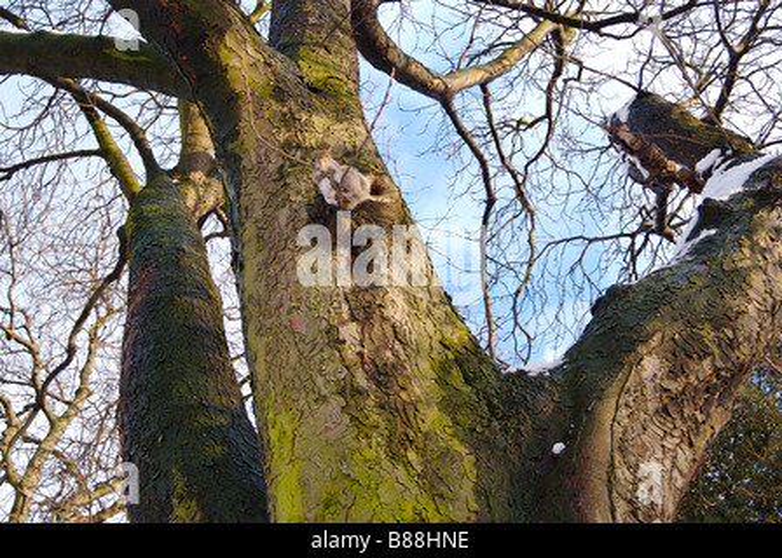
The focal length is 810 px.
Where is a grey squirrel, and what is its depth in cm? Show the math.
Location: (346, 183)
Opposite edges: (315, 168), (388, 201)
Span in pixels = √((388 - 315)² + (201 - 168)²) = 80 px
Physical span ≈ 22.0 cm
Distance = focal length · physical span / span in pixels = 810 · 22.0 / 80 = 222.8 cm
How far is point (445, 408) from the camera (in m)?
2.049
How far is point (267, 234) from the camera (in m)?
2.271
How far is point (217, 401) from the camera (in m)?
2.432
